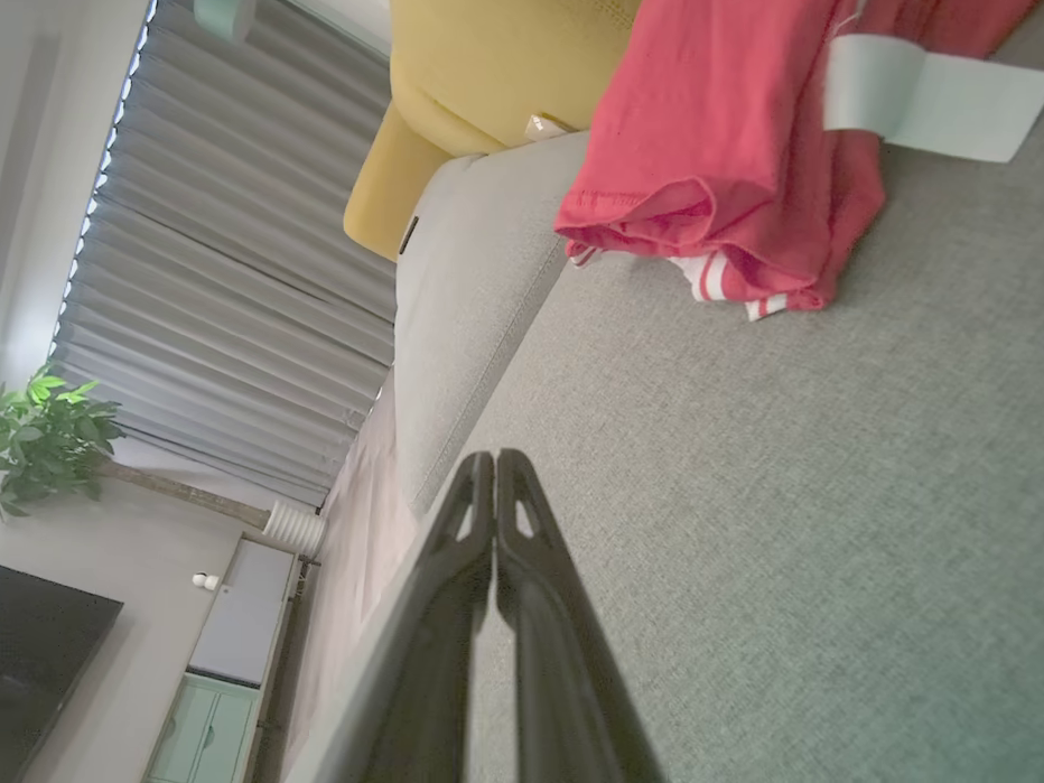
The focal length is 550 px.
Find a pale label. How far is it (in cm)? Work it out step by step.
Pixel: (937, 93)
Edge pixels: (825, 76), (1035, 122)
Apparent size = √((1035 - 825)² + (122 - 76)²) = 215 px
True size ≈ 5.5 cm
Depth = focal length × true size / apparent size = 550 × 5.5 / 215 = 14.1 cm
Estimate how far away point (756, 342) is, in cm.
19.6
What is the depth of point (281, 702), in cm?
264.8
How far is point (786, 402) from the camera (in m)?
0.175
